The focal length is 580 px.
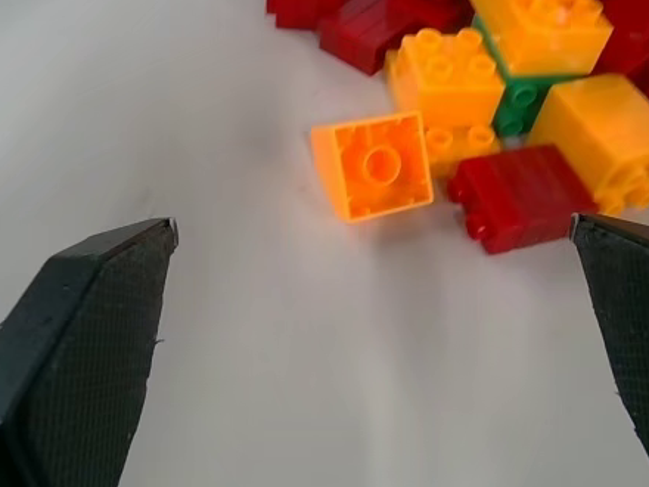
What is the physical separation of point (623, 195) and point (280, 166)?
12.1 centimetres

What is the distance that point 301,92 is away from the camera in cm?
24.2

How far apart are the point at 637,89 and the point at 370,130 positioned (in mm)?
111

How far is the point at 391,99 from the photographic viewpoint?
0.781 feet

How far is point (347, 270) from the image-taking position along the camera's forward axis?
0.194 metres

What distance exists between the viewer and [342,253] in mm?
197

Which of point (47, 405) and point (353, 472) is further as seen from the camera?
point (353, 472)

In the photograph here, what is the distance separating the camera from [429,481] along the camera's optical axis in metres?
0.157

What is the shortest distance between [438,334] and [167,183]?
0.107 m

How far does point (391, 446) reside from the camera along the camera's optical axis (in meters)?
0.163

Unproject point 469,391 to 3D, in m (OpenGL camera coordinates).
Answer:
(0.043, -0.043, -0.172)

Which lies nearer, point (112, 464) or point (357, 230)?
point (112, 464)

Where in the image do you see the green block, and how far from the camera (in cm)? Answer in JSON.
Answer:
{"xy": [522, 104], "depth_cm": 20.3}

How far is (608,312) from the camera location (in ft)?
0.298

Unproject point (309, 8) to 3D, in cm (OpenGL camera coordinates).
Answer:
(-0.7, 10.3, -24.7)

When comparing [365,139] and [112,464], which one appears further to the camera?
[365,139]

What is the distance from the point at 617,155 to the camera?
176mm

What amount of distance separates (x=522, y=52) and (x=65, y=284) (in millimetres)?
163
